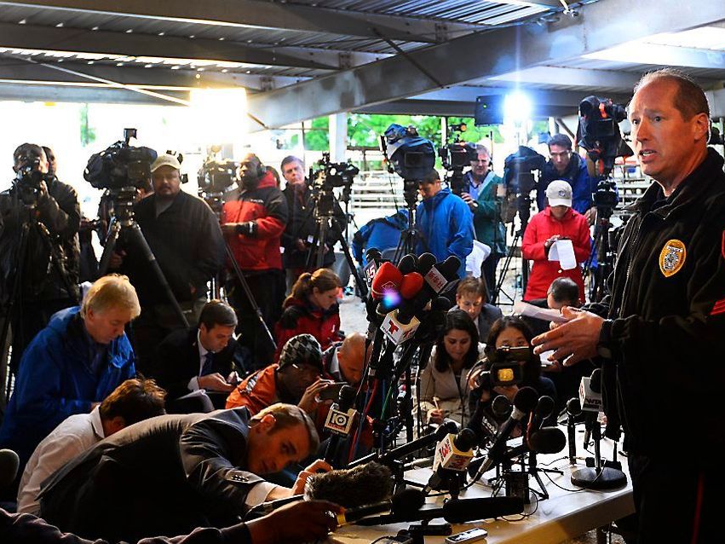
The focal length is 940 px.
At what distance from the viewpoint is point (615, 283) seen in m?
2.33

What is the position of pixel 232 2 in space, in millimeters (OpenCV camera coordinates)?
(-840, -1732, 6074)

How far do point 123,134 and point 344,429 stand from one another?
3.27 m

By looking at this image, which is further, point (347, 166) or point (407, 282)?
point (347, 166)

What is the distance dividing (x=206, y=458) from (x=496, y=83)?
339 inches

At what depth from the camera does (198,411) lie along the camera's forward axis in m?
4.02

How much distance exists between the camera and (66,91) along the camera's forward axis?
852 cm

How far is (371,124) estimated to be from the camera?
656 inches

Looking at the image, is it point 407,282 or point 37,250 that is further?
point 37,250

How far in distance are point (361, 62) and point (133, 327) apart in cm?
425

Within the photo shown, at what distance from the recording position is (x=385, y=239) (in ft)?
21.8

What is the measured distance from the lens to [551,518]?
2.41 meters

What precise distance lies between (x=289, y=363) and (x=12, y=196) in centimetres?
206

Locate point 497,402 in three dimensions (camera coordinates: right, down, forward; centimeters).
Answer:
(36, 34, 249)

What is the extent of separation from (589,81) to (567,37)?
4028mm

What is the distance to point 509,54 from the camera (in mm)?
6857

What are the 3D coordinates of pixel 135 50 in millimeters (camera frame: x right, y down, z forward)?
(-1698, -1651, 7051)

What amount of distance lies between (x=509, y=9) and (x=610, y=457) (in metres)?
4.33

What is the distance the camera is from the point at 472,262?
6316mm

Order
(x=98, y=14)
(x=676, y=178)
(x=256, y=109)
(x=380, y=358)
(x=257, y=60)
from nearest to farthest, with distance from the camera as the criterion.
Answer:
(x=676, y=178) → (x=380, y=358) → (x=98, y=14) → (x=257, y=60) → (x=256, y=109)

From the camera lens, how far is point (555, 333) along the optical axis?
80.8 inches

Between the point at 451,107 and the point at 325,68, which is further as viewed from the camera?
the point at 451,107

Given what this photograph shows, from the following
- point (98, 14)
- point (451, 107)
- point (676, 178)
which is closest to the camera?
point (676, 178)
